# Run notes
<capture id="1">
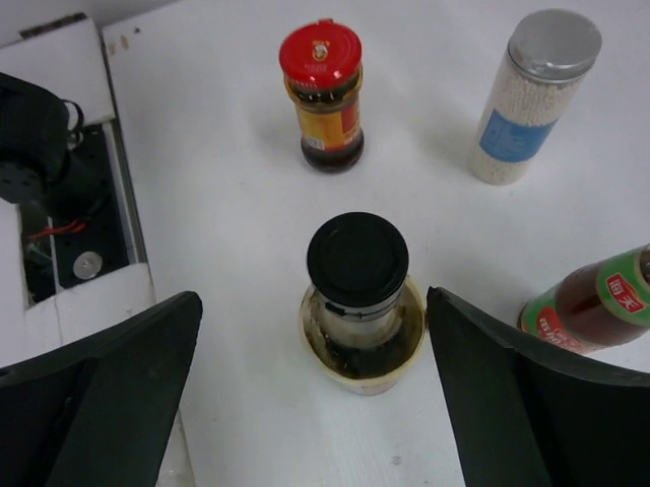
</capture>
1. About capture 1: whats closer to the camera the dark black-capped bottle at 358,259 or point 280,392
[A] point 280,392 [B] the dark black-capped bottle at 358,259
[B]
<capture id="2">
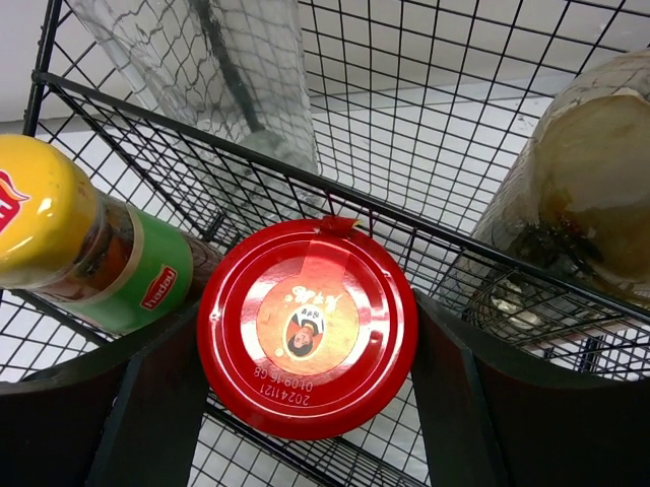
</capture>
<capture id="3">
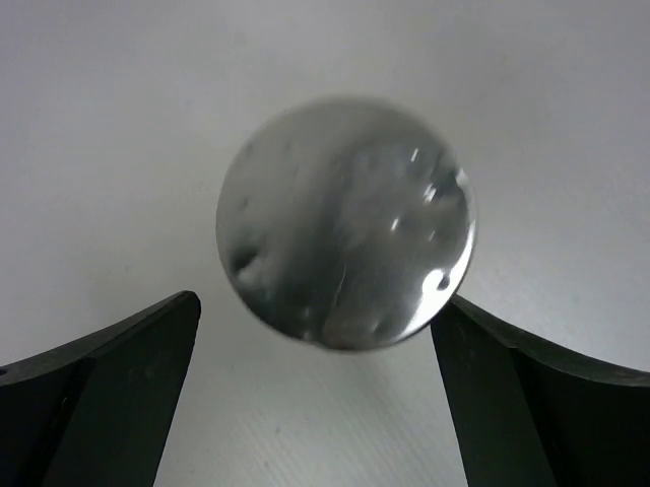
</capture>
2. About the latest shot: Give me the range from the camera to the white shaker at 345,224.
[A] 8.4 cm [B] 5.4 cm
[A]
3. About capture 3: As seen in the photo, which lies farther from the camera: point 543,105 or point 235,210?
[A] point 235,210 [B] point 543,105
[B]
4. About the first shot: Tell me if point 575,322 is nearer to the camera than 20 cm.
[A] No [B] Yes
[A]
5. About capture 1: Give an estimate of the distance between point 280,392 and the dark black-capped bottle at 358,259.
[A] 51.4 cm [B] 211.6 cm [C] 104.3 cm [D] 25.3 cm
[D]
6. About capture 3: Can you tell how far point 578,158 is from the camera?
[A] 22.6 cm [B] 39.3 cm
[A]
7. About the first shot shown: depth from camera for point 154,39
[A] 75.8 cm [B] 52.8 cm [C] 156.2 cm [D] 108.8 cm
[B]
